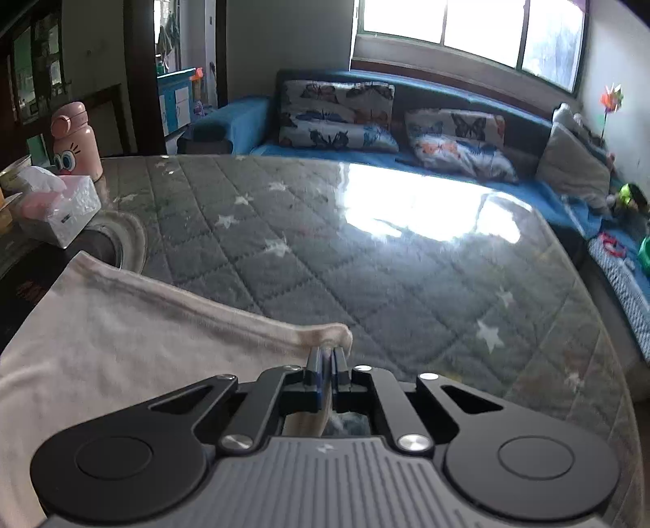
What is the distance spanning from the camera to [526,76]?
161.9cm

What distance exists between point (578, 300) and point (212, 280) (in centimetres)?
36.3

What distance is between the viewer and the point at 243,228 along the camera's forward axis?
29.1cm

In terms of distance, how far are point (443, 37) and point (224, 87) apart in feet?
5.720

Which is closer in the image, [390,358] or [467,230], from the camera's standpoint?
[390,358]

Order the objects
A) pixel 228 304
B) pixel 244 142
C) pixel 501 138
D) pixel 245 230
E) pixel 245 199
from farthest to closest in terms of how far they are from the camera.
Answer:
pixel 501 138 → pixel 244 142 → pixel 245 199 → pixel 245 230 → pixel 228 304

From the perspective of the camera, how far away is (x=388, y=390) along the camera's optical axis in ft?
0.271

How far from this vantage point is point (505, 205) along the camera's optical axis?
374 millimetres

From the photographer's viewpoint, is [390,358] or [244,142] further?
[244,142]

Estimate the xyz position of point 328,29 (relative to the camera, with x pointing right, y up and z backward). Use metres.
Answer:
(0.022, 1.476, -1.308)

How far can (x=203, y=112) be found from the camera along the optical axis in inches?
121.61

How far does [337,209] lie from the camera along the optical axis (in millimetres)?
323

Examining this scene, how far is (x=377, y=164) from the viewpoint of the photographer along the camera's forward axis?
125.0 centimetres

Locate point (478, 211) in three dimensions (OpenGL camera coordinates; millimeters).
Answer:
(198, 91, -348)

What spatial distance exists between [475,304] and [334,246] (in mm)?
136

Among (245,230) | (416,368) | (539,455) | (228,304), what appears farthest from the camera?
(245,230)

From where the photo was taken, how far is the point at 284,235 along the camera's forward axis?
0.285 m

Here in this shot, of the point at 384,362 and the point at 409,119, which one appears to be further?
the point at 409,119

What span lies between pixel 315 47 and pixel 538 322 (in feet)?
6.088

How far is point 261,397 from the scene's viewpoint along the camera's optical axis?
77 mm

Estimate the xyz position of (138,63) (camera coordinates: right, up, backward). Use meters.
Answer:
(-1.405, 1.645, -1.495)

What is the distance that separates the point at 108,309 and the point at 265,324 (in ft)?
0.450

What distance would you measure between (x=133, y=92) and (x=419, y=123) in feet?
6.846
